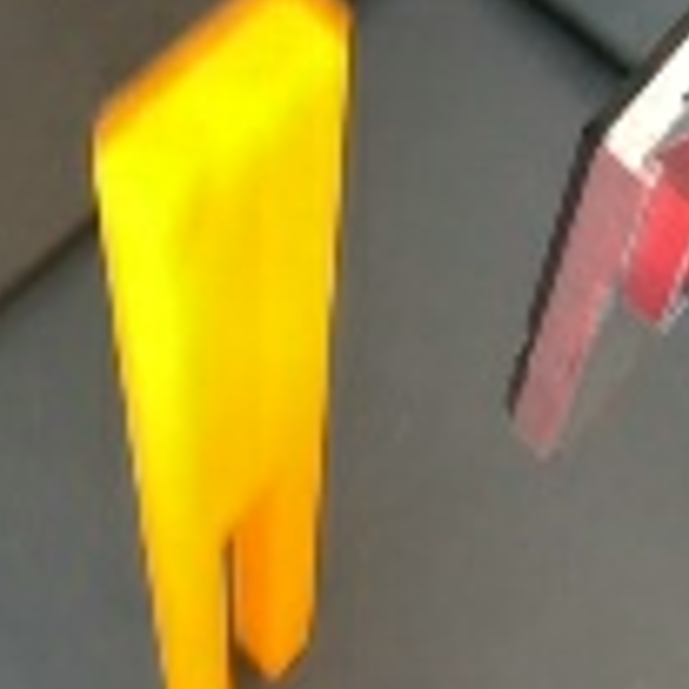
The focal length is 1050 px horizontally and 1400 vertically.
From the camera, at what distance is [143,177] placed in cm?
13.3

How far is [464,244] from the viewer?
33.1 cm

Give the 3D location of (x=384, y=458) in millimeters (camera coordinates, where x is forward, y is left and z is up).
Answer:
(295, -11, -24)

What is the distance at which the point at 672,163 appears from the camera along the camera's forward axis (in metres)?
0.106

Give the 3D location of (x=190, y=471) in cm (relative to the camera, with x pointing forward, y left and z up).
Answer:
(17.1, 2.5, -1.6)

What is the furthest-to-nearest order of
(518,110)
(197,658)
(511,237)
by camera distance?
(518,110) > (511,237) > (197,658)

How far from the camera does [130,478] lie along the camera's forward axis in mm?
286

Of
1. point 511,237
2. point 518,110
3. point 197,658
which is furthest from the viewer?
point 518,110

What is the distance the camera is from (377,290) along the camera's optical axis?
1.052 feet

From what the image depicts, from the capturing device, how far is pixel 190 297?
0.145 meters

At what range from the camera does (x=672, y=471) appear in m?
0.300

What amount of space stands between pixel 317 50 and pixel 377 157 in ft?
0.654

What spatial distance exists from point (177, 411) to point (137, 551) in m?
0.125

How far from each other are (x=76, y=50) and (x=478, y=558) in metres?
0.161

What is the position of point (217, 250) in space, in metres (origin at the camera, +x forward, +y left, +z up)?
(0.144, 0.018, 0.010)

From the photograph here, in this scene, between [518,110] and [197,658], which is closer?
[197,658]

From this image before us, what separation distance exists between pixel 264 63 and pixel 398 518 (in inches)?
6.23

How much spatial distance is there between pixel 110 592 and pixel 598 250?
187mm

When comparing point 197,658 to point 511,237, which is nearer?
point 197,658

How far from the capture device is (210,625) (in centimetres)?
21.0

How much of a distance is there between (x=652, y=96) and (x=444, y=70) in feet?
0.861

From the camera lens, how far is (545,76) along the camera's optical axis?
367 millimetres
